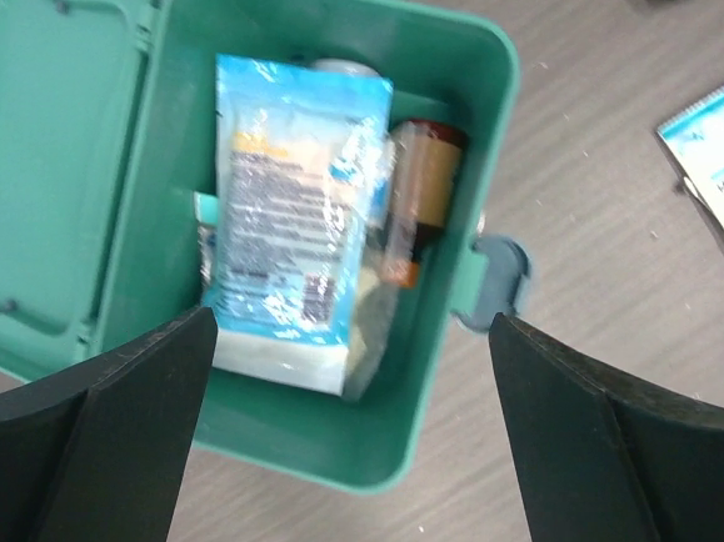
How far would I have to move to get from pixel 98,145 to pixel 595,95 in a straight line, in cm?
29.8 centimeters
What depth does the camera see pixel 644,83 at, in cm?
31.2 centimeters
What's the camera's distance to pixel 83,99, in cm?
26.2 centimeters
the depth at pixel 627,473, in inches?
3.0 inches
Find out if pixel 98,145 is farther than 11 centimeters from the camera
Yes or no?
Yes
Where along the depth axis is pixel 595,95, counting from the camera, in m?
0.315 meters
